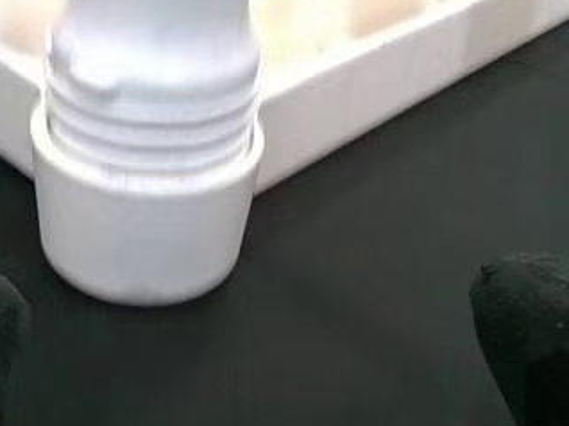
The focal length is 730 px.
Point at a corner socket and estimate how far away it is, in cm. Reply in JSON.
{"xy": [151, 212], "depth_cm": 15.1}
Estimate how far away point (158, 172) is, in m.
0.15
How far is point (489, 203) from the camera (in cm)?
22.9
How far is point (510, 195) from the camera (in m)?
0.23
